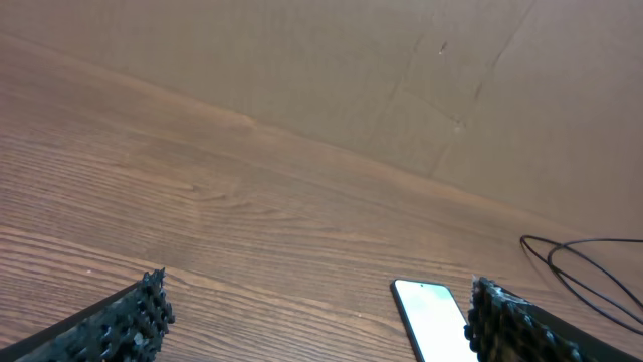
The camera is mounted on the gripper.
> How would you describe where the phone is, relative to the fingers, on all three gripper axes, in inches? No need to be exact.
right by 5, down by 8, forward by 6
